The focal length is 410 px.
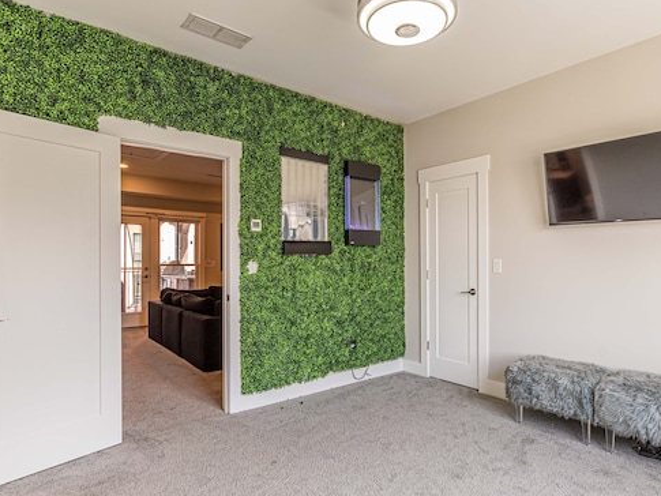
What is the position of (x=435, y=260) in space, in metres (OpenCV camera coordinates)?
(1.19, 0.15, 4.51)

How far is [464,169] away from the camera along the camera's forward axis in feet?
13.8

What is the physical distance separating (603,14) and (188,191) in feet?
23.7

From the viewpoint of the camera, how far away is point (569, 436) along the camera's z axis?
289 centimetres

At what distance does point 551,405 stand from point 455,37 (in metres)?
2.82

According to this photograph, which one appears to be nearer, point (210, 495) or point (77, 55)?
point (210, 495)

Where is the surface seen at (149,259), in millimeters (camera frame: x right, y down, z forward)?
(-3617, 252, 8498)

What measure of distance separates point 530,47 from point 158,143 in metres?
2.92

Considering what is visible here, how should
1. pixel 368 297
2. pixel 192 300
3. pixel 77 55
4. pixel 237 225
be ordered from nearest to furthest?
pixel 77 55
pixel 237 225
pixel 368 297
pixel 192 300

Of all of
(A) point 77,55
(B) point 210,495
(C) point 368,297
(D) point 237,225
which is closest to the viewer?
(B) point 210,495

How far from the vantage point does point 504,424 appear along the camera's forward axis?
3.15 m

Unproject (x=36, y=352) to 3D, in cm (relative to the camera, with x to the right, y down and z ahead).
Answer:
(-180, 65, 263)

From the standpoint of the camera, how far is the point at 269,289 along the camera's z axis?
3.78m

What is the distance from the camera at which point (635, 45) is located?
2.95 metres

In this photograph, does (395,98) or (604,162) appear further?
(395,98)

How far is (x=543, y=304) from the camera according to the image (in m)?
3.50

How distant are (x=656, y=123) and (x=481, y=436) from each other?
104 inches

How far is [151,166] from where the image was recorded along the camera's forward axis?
22.5 ft

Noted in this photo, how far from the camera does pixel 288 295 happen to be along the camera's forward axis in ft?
12.8

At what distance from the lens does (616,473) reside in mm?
2359

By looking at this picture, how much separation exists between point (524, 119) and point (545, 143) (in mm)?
335

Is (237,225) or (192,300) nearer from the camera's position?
(237,225)

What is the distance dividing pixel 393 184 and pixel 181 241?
230 inches
